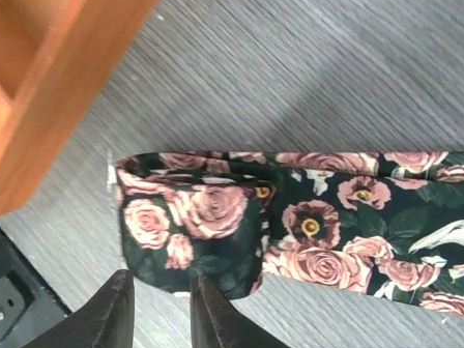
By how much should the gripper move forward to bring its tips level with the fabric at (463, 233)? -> Looks like 1.4 centimetres.
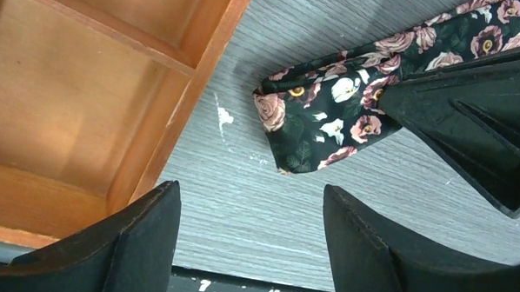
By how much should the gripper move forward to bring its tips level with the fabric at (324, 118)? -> Looks like 4.2 centimetres.
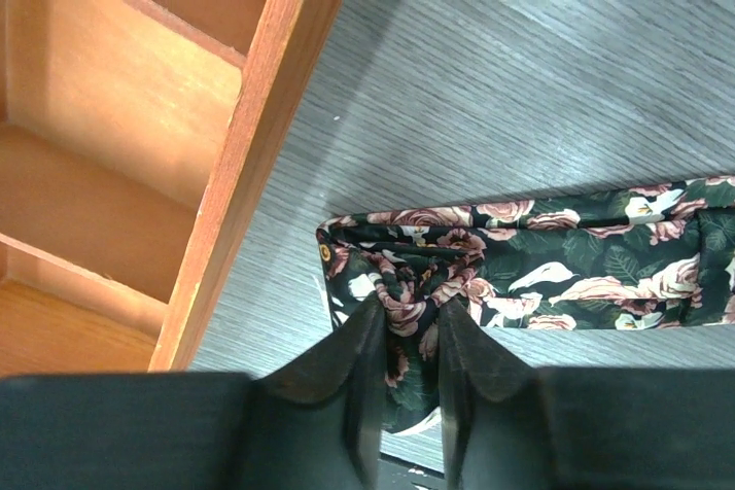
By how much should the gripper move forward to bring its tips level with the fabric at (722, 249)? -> Looks like 1.2 centimetres.
